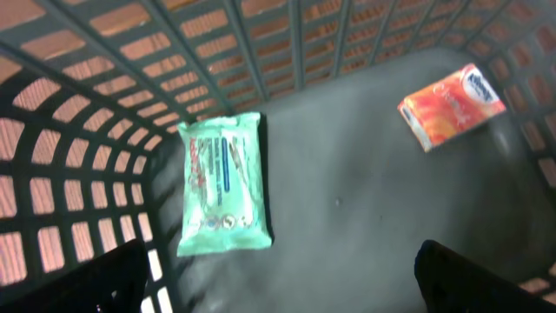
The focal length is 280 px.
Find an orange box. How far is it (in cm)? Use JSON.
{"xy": [458, 103], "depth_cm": 24.9}
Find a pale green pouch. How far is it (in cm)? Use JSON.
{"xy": [224, 222], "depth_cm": 25.7}
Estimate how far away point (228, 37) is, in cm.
17.6
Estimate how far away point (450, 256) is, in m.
0.079
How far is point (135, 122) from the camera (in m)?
0.234
